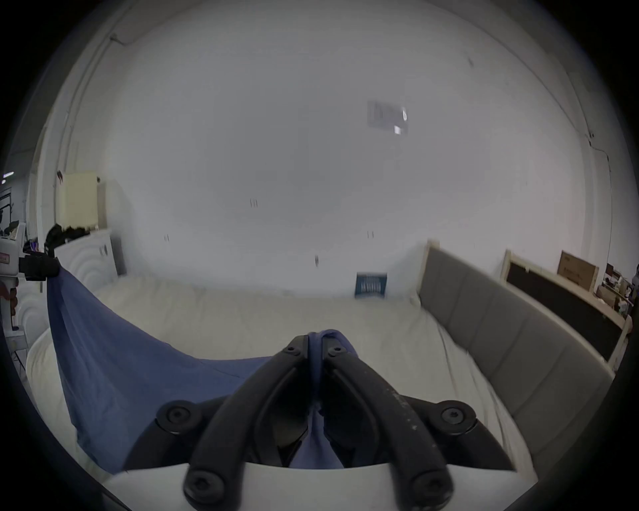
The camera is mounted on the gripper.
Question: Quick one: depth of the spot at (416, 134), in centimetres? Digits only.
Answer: 79.4

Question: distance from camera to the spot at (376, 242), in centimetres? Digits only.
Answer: 96.5

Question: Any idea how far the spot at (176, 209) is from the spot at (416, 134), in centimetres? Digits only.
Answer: 143.7

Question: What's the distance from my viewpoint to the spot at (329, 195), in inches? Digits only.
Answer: 35.5

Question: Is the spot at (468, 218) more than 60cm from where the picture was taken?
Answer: Yes

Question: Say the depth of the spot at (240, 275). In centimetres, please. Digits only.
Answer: 101.5

